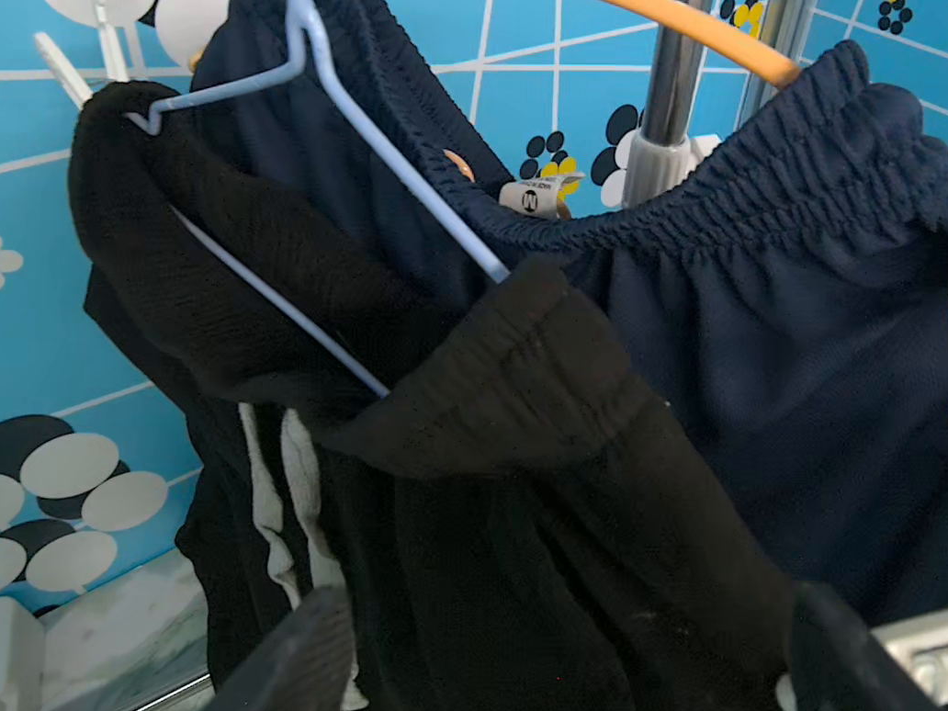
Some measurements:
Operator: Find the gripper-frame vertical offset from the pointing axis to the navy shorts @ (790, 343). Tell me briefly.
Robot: You'd move 0.8 inches down.
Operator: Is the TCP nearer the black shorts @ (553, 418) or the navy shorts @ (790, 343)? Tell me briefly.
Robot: The black shorts, it's closer.
